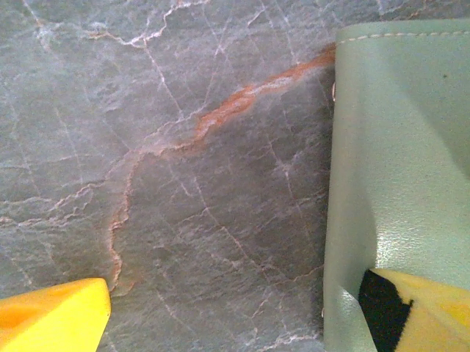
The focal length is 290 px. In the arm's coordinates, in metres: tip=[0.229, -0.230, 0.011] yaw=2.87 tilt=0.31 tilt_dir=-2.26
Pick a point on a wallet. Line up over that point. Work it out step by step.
Wallet: at (399, 205)
Spot straight below the gripper: (233, 278)
Gap right in the image ≈ 0.049 m
Gap up in the image ≈ 0.025 m
Image right, in the arm's axes = (cos(yaw), sin(yaw)) = (cos(2.87), sin(2.87)) = (-0.963, 0.268)
Image up, in the arm's axes = (-sin(yaw), cos(yaw)) = (-0.268, -0.963)
Move = gap right × image right + gap up × image up = 0.049 × (-0.963, 0.268) + 0.025 × (-0.268, -0.963) = (-0.054, -0.011) m
Goal = tip + move = (0.229, -0.230) + (-0.054, -0.011) = (0.175, -0.241) m
Length of the move = √((-0.054)² + (-0.011)²) = 0.055 m
Lined up before the move (within 0.02 m)? 0.055 ≥ 0.02, so no
